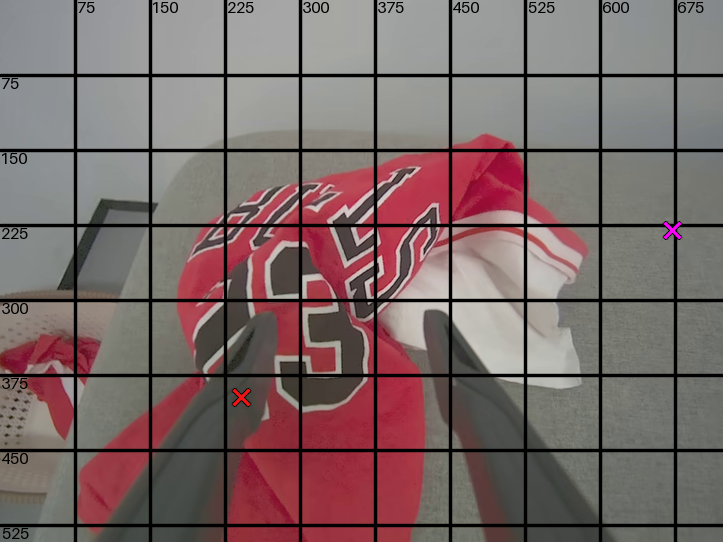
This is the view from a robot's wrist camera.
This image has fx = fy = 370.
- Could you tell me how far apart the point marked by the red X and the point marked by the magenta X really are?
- roughly 0.355 meters
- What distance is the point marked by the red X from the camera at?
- The depth is 0.079 meters.
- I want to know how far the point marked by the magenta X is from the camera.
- Around 0.294 meters.
